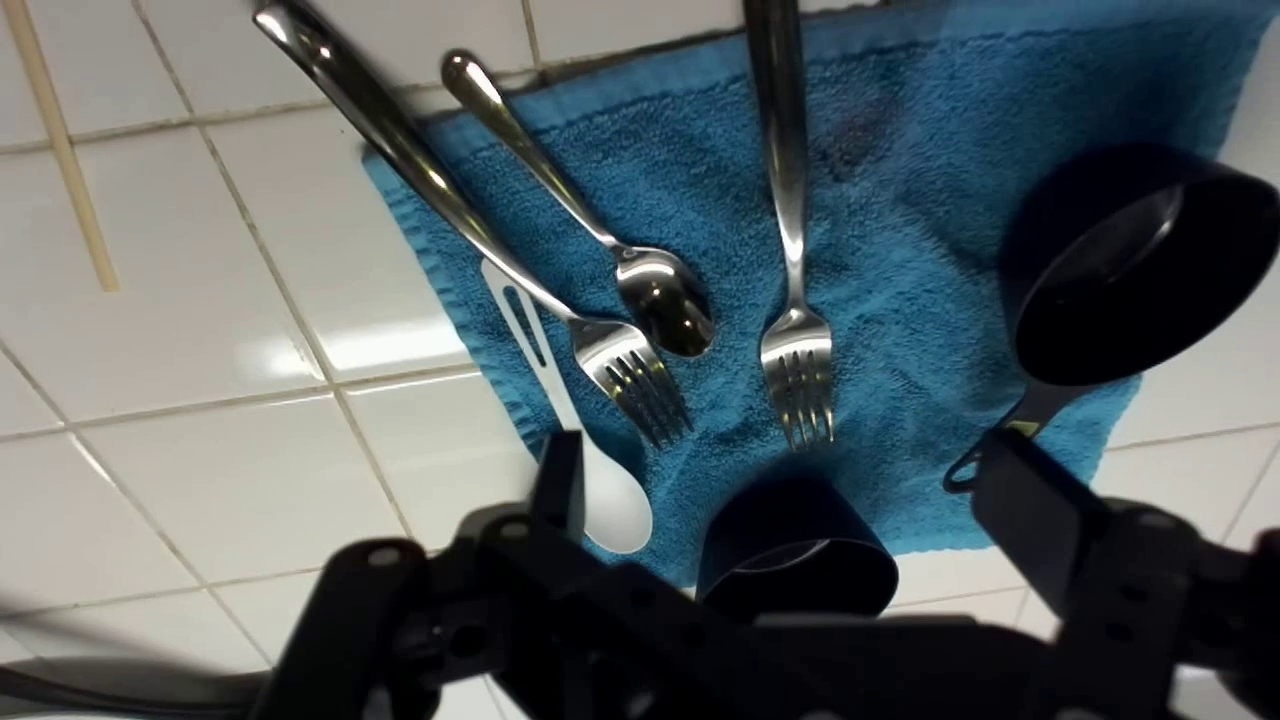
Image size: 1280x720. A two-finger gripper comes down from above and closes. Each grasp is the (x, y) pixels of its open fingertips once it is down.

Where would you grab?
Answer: [[686, 525], [875, 485]]

